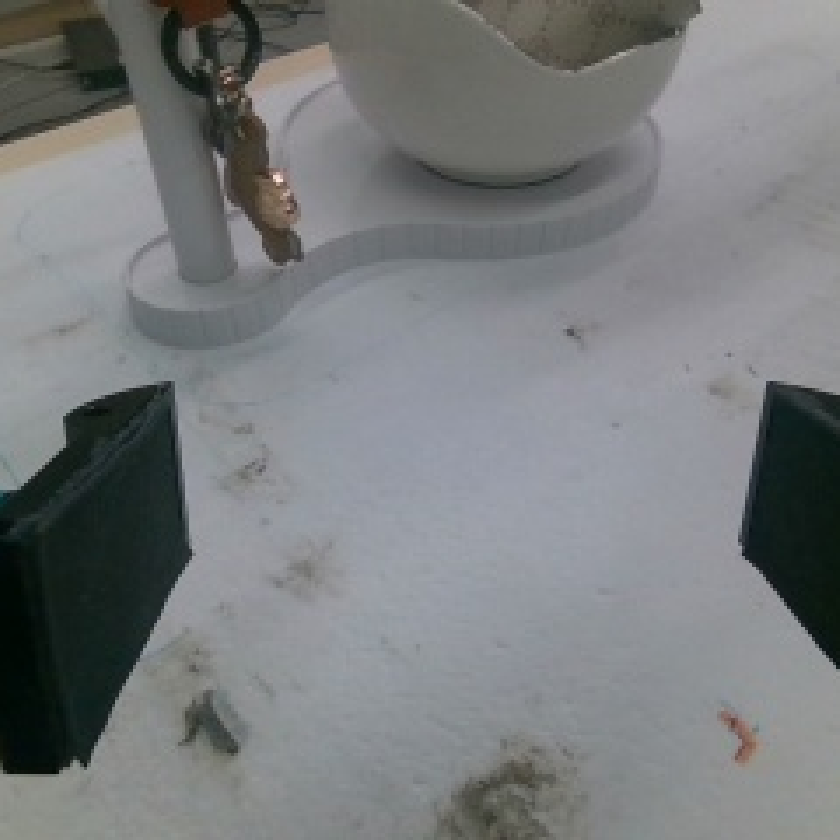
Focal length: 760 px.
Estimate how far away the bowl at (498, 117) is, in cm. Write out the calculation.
Actual span ≈ 11.4 cm
Opposite edges: (339, 76), (644, 114)
Span in pixels = √((644 - 339)² + (114 - 76)²) = 307 px
Depth = focal length · actual span / span in pixels = 760 · 11.4 / 307 = 28.2 cm
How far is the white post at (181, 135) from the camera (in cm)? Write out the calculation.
Actual span ≈ 1.8 cm
Opposite edges: (147, 145), (201, 130)
Span in pixels = √((201 - 147)² + (145 - 130)²) = 56 px
Depth = focal length · actual span / span in pixels = 760 · 1.8 / 56 = 24.4 cm
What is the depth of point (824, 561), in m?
0.090
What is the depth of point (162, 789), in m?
0.158
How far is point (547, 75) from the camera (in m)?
0.248
